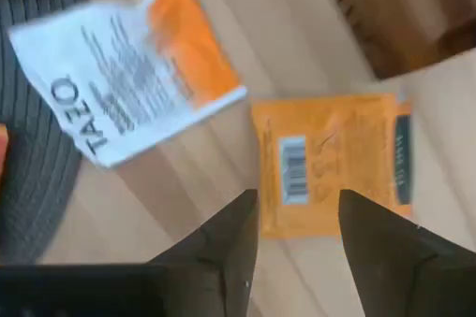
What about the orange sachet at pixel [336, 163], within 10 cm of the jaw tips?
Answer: Yes
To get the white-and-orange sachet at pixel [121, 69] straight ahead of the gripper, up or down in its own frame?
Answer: Up
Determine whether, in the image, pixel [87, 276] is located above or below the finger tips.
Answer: Below
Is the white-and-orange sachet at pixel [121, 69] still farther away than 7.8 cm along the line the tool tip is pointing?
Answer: No
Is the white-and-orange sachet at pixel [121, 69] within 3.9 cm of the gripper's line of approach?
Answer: No
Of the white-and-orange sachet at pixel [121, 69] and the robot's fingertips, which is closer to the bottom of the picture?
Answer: The robot's fingertips
